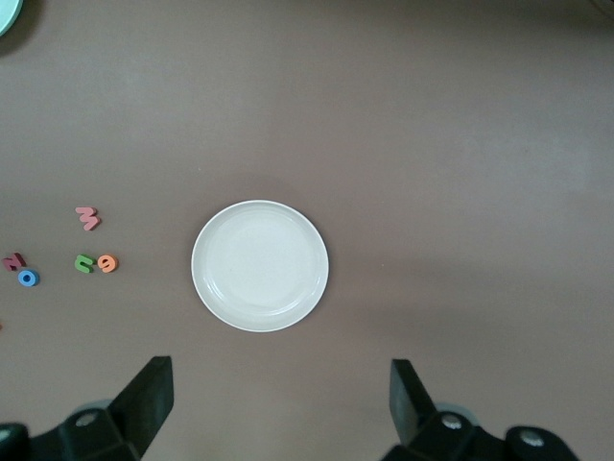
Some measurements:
the beige plate at (261,265) left or right of hand: Left.
